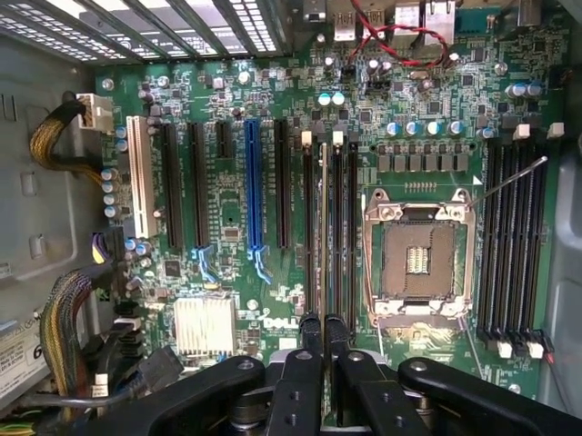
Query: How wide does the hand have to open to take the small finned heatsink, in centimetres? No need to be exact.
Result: About 5cm
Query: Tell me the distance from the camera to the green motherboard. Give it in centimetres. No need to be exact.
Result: About 26cm
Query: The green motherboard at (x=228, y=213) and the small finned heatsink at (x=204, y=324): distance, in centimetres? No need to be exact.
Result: About 9cm
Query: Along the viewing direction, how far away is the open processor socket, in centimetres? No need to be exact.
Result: About 25cm
